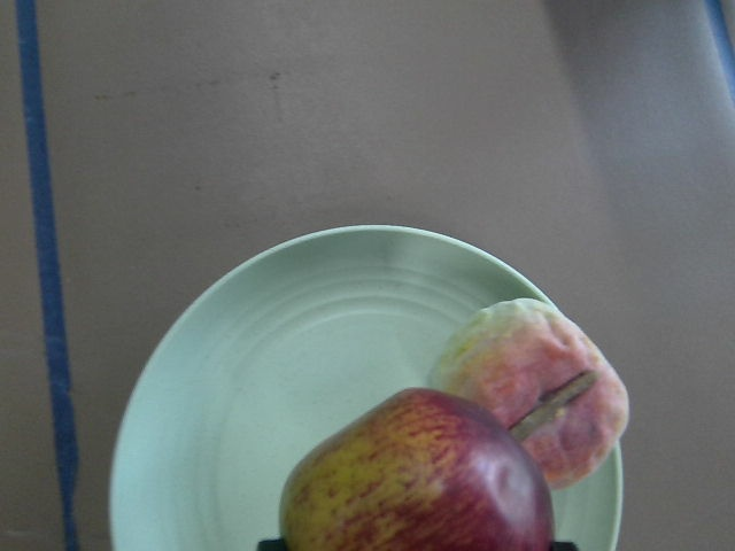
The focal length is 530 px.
The distance between the lens and point (69,251) is twenty-five centimetres.
When point (198,108) and point (289,509) are compared by camera distance, the farther is point (198,108).
Taking depth into account, point (69,251) and point (198,108) are nine centimetres apart.
Point (244,44) has a depth from the camera of twenty-seven centimetres.
The camera's distance to point (59,394) comes out to twenty-four centimetres.
From the look of it, point (232,313) is twenty-four centimetres from the camera.
Seen from the camera, point (566,413) lies at a depth of twenty centimetres.
